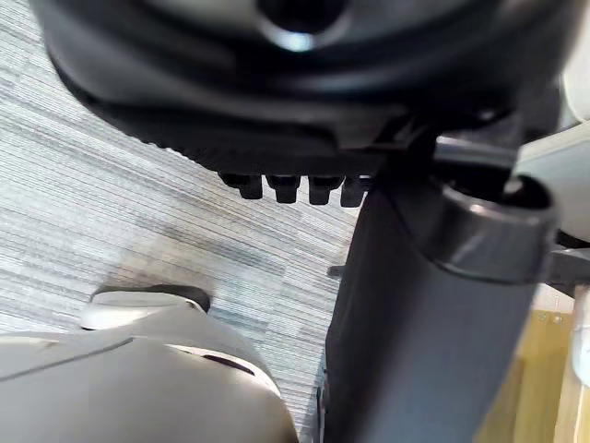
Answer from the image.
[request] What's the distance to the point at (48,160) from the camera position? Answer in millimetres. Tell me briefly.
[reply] It's about 441 millimeters away.
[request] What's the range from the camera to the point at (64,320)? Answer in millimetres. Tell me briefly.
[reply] About 440 millimeters from the camera.
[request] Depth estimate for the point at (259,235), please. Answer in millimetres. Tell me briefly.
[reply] It's roughly 557 millimeters from the lens.
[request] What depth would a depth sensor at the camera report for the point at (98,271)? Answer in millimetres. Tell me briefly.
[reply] Roughly 459 millimeters from the viewpoint.
